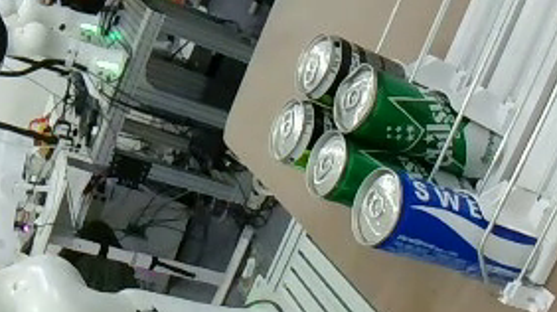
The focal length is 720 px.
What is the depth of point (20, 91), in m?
3.561
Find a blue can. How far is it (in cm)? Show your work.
Pixel: (405, 216)
Edge pixels: (432, 263), (454, 191)
Apparent span = √((454 − 432)² + (263 − 191)²) = 75 px
True span ≈ 4.9 cm
Depth = focal length × true span / apparent span = 720 × 4.9 / 75 = 47.0 cm
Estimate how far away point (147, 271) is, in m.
3.148
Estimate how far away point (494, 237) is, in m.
0.467
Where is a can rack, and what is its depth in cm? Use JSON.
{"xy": [542, 64], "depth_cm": 53.0}
